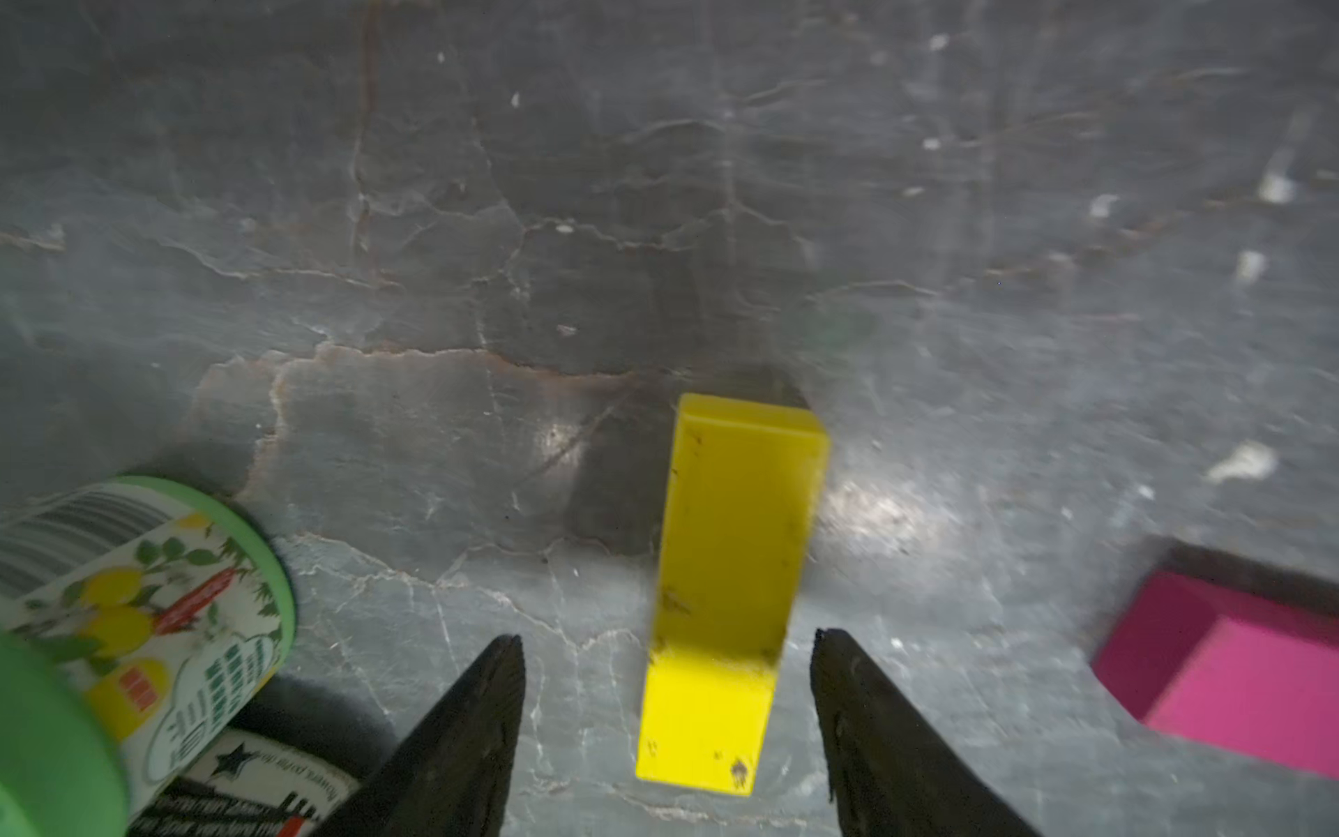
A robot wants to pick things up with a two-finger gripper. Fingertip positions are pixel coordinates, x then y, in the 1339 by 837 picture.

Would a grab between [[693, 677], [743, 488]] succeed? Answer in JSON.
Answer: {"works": false, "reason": "too_narrow"}

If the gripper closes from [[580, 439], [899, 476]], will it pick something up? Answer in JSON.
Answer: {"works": true}

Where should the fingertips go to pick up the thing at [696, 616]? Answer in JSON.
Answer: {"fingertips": [[610, 573], [824, 605]]}

